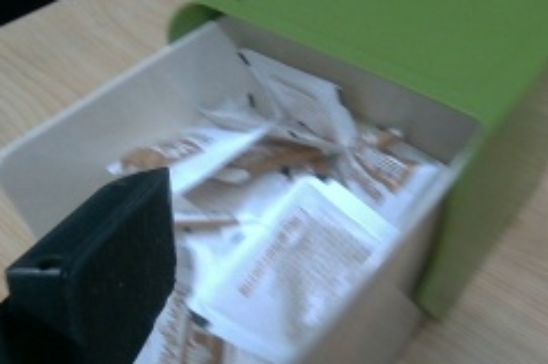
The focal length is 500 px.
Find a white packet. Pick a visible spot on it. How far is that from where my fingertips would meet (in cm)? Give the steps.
Where the fingertips would meet: at (355, 205), depth ≈ 11.2 cm
White packet: at (294, 273), depth ≈ 16.7 cm
Forward = object depth − fingertip depth = 16.7 − 11.2 = 5.5 cm
Right of the fingertips ≈ -1.6 cm
Down from the fingertips ≈ 2.6 cm
Total distance = √(forward² + right² + down²) = √(5.5² + (-1.6)² + 2.6²) = 6.3 cm
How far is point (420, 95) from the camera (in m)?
0.162
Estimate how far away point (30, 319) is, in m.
0.063
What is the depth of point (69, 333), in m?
0.064
